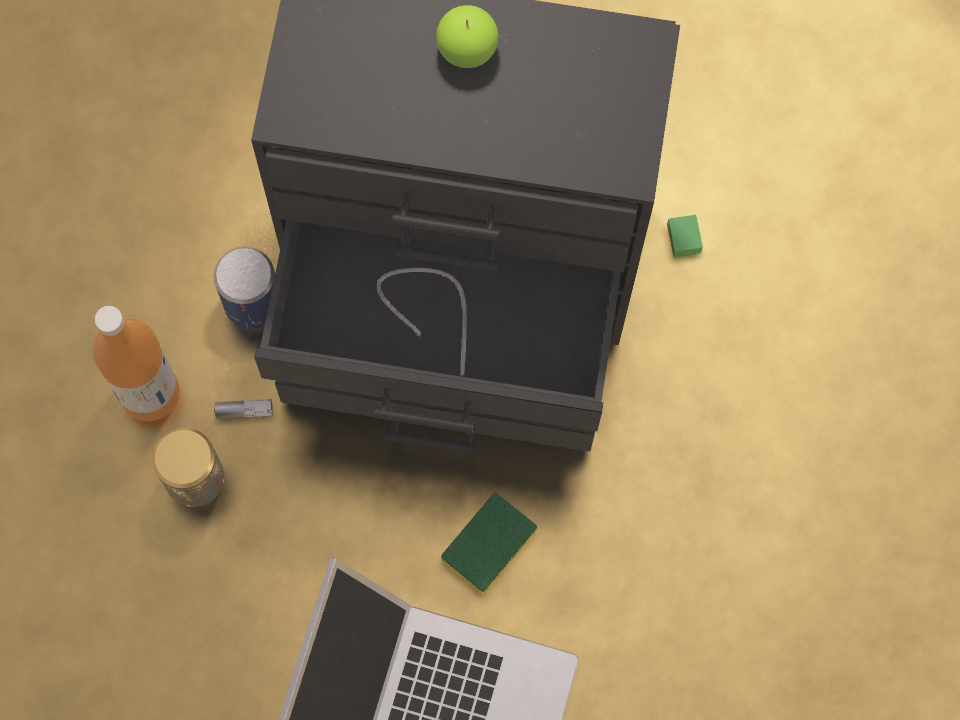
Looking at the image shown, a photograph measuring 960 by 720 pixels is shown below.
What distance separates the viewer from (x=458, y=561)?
2.431 metres

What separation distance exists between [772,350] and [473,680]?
56.2 cm

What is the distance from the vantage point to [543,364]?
231.2 cm

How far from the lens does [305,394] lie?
2.445 meters

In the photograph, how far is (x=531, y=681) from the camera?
2404mm

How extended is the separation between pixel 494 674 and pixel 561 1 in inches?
35.40

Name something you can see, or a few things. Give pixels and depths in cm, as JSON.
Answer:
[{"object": "can", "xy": [188, 467], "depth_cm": 237.6}]

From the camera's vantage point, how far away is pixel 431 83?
2095 mm

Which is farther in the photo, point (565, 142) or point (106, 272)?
point (106, 272)

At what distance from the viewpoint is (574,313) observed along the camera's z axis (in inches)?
91.72

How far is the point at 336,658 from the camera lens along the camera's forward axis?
2292mm

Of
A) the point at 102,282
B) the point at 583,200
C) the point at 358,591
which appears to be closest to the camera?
the point at 583,200

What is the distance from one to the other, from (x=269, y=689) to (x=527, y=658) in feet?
1.023

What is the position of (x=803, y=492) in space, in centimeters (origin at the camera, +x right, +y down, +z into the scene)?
(40.0, 16.4, 248.5)

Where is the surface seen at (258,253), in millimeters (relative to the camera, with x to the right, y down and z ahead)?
(-270, -130, 2453)

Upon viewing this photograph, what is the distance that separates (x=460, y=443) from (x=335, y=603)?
0.277 metres

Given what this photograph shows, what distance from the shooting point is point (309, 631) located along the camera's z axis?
2243 mm

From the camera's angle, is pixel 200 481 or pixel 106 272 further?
pixel 106 272
